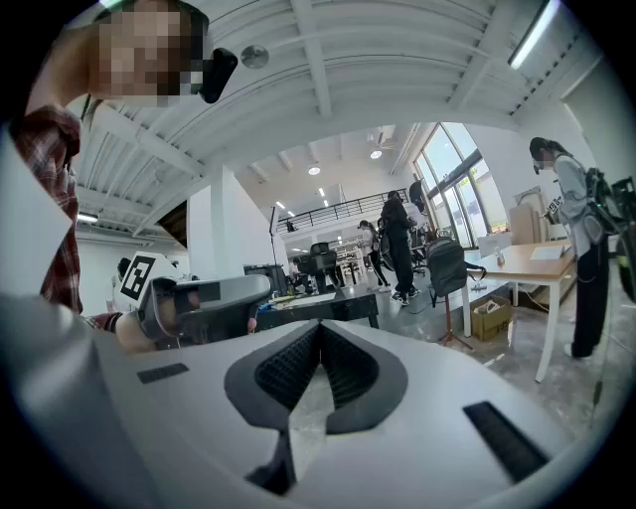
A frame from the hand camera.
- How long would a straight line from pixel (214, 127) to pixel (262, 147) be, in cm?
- Somewhere around 66.5 centimeters.
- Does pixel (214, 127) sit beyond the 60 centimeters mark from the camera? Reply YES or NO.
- YES
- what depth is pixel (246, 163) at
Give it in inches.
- Maybe 69.8 inches.
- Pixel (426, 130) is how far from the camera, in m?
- Pixel (426, 130) sits about 3.723 meters away.
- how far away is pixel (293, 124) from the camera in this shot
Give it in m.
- It's about 1.515 meters away.
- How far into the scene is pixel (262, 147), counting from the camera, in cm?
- It's about 164.2 centimeters away.
